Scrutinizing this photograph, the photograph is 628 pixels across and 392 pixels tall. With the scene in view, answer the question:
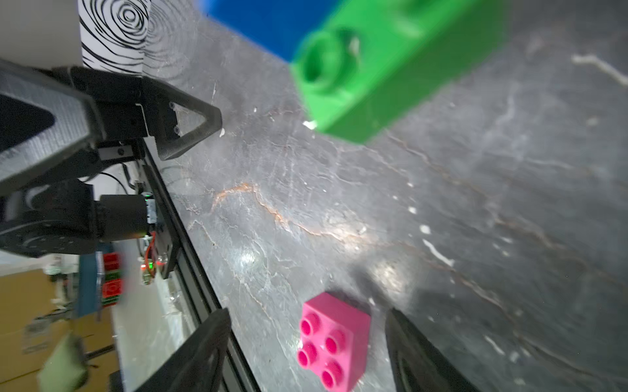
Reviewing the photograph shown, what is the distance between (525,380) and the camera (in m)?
0.077

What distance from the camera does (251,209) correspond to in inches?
7.32

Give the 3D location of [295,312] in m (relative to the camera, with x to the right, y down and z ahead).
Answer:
(-0.008, 0.075, 0.152)

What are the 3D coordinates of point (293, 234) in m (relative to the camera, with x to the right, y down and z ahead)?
(-0.010, 0.025, 0.153)

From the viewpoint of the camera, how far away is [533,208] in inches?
2.99

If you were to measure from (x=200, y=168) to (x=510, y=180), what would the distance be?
0.862 feet

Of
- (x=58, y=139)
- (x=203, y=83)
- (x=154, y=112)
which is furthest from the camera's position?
(x=203, y=83)

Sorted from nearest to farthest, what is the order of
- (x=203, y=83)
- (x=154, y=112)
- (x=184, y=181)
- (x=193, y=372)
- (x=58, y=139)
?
(x=193, y=372), (x=58, y=139), (x=154, y=112), (x=203, y=83), (x=184, y=181)

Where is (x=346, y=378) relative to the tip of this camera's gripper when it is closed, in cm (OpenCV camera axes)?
(1.8, 2.9, 0.8)

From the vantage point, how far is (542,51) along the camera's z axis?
7.4cm

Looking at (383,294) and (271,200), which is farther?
(271,200)

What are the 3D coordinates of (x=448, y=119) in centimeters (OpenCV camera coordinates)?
(5.9, -3.0, 9.2)

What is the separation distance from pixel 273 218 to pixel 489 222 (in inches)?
4.98

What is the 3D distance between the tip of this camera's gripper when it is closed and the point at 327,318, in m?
0.020

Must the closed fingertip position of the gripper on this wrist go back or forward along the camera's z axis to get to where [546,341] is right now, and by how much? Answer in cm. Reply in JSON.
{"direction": "back", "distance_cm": 2.1}

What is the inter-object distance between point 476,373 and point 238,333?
7.06 inches

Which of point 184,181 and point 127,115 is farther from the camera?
point 184,181

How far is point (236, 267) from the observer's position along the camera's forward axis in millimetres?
201

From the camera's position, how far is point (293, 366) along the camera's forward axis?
0.153 meters

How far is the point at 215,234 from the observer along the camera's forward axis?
228 millimetres

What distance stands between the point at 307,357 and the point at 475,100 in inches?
5.21

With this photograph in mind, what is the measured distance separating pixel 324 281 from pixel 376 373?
1.95 inches

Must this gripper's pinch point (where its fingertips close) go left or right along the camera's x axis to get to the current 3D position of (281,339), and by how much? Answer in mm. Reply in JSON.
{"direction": "left", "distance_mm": 20}

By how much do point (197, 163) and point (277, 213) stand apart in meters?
0.151

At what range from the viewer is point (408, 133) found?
0.103 meters

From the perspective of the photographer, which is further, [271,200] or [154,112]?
[154,112]

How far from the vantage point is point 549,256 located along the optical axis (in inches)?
2.89
